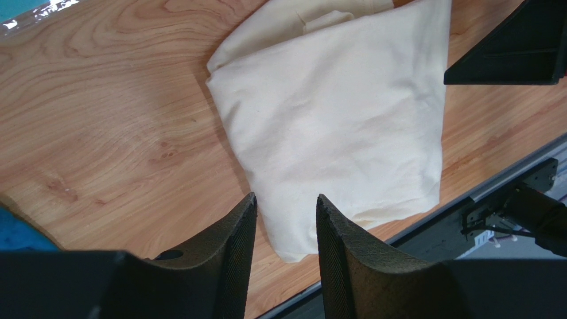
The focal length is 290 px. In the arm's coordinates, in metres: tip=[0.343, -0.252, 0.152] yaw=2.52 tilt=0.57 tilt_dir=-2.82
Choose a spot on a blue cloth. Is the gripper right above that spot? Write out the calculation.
Blue cloth: at (20, 237)
Spot straight below the gripper: (240, 133)
Offset right in the image ≈ -0.184 m
Offset up in the image ≈ -0.074 m
Image right, in the arm's axes = (cos(yaw), sin(yaw)) = (cos(2.52), sin(2.52)) = (-0.813, 0.582)
Image up, in the arm's axes = (-sin(yaw), cos(yaw)) = (-0.582, -0.813)
Move = offset right × image right + offset up × image up = -0.184 × (-0.813, 0.582) + (-0.074) × (-0.582, -0.813) = (0.193, -0.047) m
New position = tip + move = (0.343, -0.252) + (0.193, -0.047) = (0.536, -0.299) m
Distance to move = √(0.193² + (-0.047)²) = 0.199 m
Lined up (within 0.02 m)? 0.199 ≥ 0.02, so no
